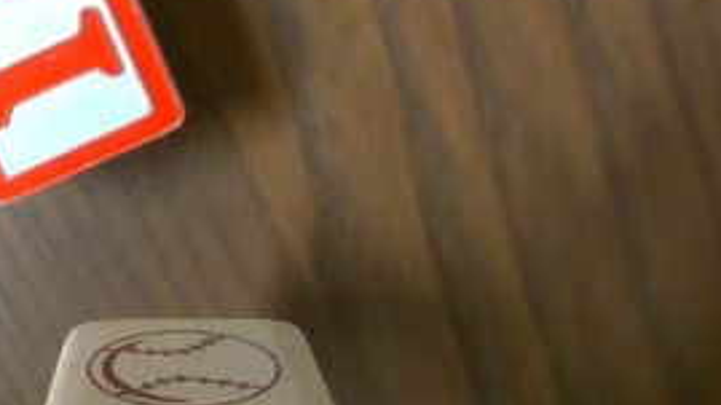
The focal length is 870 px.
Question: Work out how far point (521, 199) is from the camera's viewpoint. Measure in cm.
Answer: It's about 15.8 centimetres away.

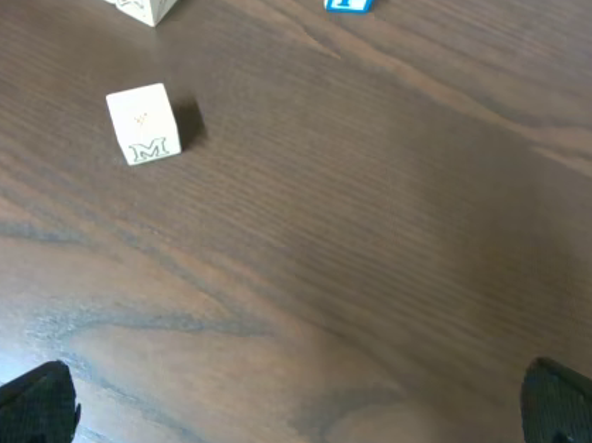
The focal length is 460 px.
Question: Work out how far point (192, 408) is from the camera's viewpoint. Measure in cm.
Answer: It's about 22.6 centimetres away.

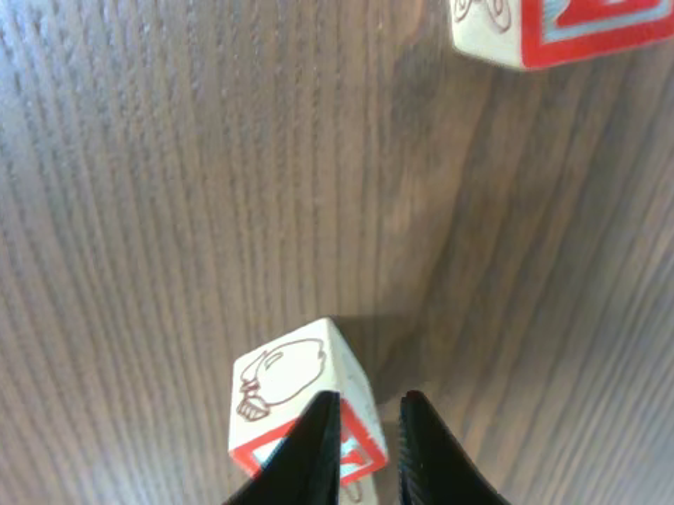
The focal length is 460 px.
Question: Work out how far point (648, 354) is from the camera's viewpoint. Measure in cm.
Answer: It's about 15.7 centimetres away.

